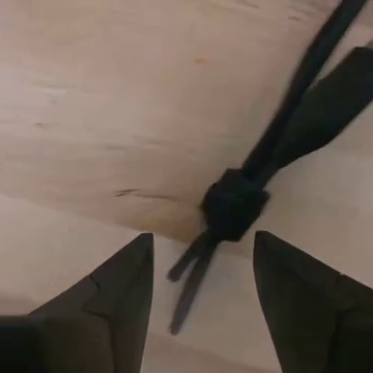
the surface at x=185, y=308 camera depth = 133 millimeters
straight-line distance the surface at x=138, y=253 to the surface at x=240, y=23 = 80 millimeters
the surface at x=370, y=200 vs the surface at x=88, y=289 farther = the surface at x=370, y=200
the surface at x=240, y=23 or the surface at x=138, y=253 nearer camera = the surface at x=138, y=253
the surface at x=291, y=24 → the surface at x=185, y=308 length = 109 millimeters
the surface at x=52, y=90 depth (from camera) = 117 millimeters
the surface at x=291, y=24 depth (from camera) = 109 millimeters
